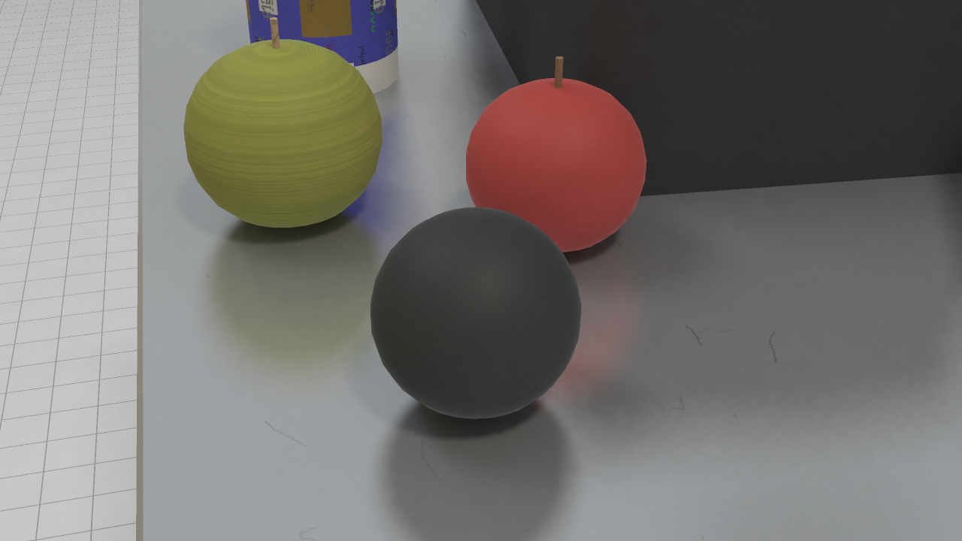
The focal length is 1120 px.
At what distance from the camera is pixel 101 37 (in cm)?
261.6

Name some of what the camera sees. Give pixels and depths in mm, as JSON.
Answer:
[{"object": "ball", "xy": [476, 312], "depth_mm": 273}]

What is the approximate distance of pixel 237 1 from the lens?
636 mm

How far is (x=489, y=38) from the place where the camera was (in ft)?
1.910

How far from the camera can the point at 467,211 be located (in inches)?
11.53

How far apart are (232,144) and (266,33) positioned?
0.149 metres

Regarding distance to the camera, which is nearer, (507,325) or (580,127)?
(507,325)

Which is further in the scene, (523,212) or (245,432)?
(523,212)

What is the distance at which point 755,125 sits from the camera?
1.371 ft

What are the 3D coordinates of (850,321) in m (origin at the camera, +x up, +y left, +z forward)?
(-0.016, -0.116, 0.350)

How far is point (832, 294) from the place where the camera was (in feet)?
1.195

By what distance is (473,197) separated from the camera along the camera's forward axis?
14.82 inches

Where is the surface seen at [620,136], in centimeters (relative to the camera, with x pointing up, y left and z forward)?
(4.3, -4.5, 36.0)

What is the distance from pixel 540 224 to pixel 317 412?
0.324ft

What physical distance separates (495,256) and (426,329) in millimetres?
25

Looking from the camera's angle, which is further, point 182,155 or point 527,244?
point 182,155

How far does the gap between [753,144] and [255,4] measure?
228 millimetres

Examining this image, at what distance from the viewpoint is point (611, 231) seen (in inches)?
14.71
